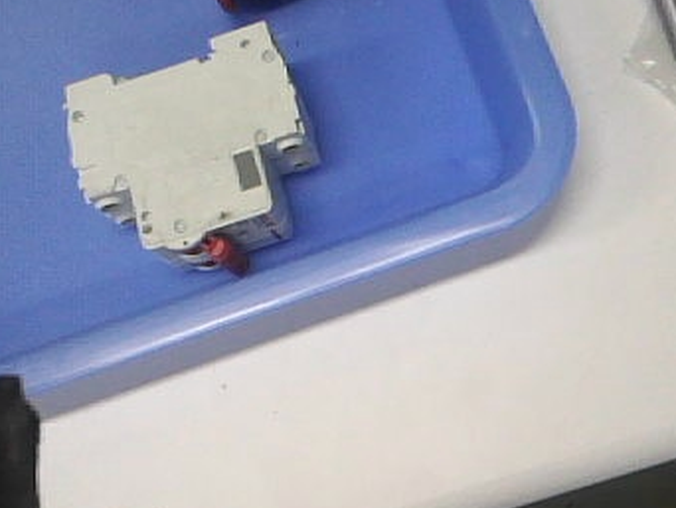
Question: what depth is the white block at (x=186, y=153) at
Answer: 315 millimetres

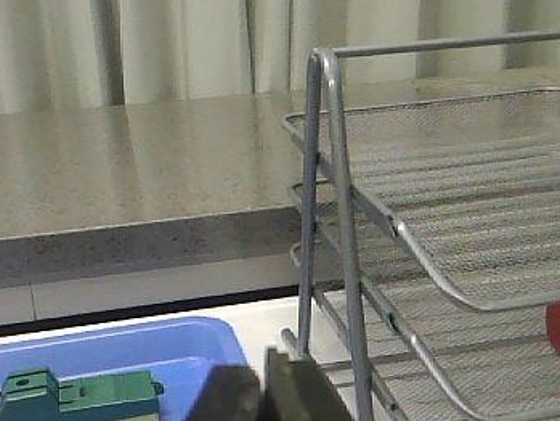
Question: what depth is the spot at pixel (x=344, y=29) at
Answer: 1228 millimetres

